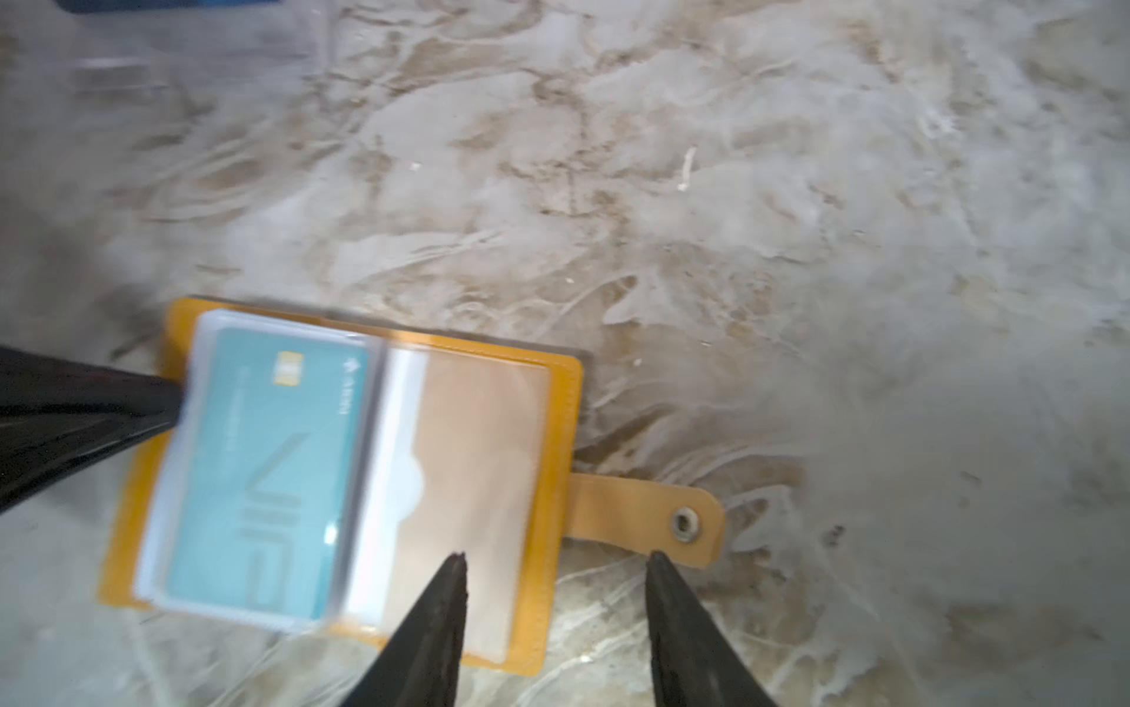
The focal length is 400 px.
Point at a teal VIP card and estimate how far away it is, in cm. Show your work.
Position in the image: (253, 555)
Edge pixels: (187, 460), (348, 487)
Span in pixels = sqrt((348 - 187)^2 + (487 - 460)^2) = 163 px
Physical span: about 5.4 cm
Depth = focal length * physical span / span in pixels = 400 * 5.4 / 163 = 13.3 cm
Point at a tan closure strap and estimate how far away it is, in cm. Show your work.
Position in the image: (641, 516)
Edge pixels: (567, 504), (723, 533)
Span in pixels = sqrt((723 - 567)^2 + (533 - 504)^2) = 159 px
Physical span: about 5.3 cm
Depth = focal length * physical span / span in pixels = 400 * 5.3 / 159 = 13.3 cm
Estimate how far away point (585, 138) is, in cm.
16.2
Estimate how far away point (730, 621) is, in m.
0.147
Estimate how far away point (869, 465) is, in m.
0.152
